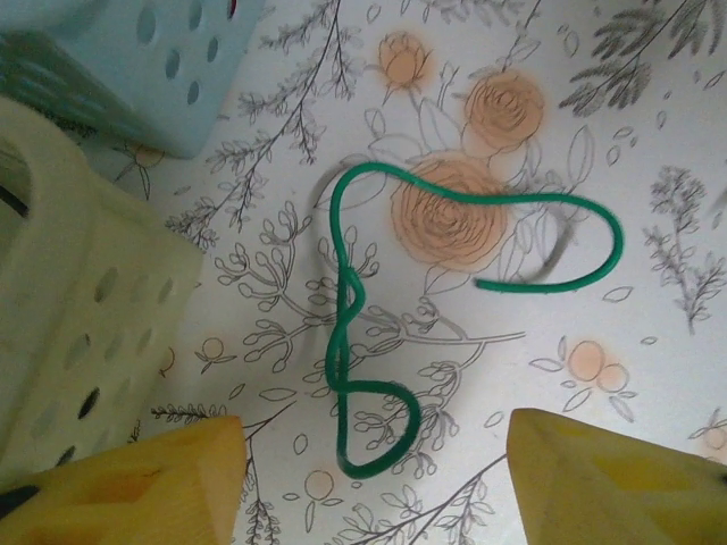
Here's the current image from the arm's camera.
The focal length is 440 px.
> Do you think pixel x=539, y=392 or pixel x=693, y=464 is closer to the camera? Answer in a sentence.
From the camera's viewpoint, the closer of pixel x=539, y=392 and pixel x=693, y=464 is pixel x=693, y=464.
> What's the distance between pixel x=185, y=282 and pixel x=303, y=283? Answer in a sentence.
A straight line from pixel x=185, y=282 to pixel x=303, y=283 would be 3.6 cm long.
> Estimate how far from the lens pixel x=262, y=425 is. Answer in a sentence.
In camera coordinates, pixel x=262, y=425 has a depth of 14.0 cm.
> Depth of pixel x=544, y=390 from the viewer? Answer in a sentence.
Judging by eye, pixel x=544, y=390 is 14.1 cm from the camera.
> What's the distance to pixel x=407, y=36 from the camera position? Answer in a sentence.
Relative to the camera, pixel x=407, y=36 sits at a depth of 15.4 cm.
